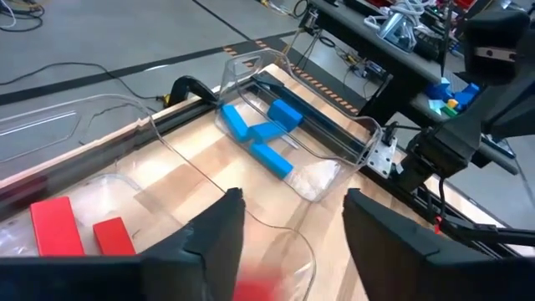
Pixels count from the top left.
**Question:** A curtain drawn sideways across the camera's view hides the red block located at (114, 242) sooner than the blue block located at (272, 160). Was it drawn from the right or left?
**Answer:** left

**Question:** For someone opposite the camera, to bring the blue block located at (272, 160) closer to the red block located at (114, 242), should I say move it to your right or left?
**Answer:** right

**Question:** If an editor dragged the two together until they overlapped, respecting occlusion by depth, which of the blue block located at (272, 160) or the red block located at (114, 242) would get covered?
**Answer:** the blue block

